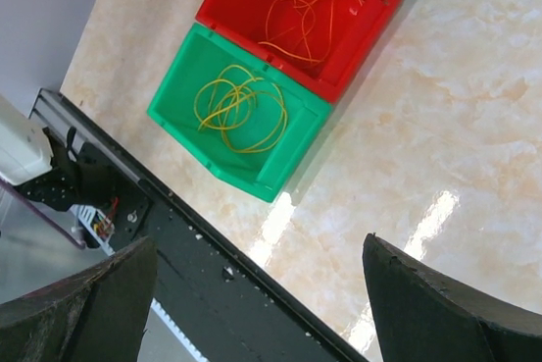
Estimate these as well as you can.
**Question:** What direction should the gripper shift laterally to get closer to the red bin near column 242, row 1?
**Answer:** left

**Question:** Would a straight-line move of 0.32 m from the gripper's fingertips be too short to reach the green bin near column 261, row 183?
**Answer:** no

**Question:** Up or down in the image: which way must the green bin near column 261, row 183 move to reach the red bin near column 242, row 1?
**Answer:** up

